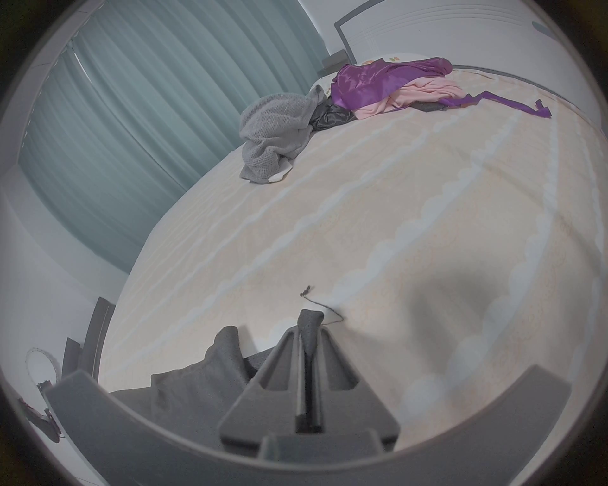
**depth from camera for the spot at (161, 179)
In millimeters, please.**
~1131 millimeters

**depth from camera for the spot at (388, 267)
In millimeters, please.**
~99 millimeters

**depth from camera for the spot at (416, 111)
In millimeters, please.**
~203 millimeters

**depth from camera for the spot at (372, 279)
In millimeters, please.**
~100 millimeters

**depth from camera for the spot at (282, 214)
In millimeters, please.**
~189 millimeters

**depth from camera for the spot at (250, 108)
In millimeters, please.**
~281 millimeters

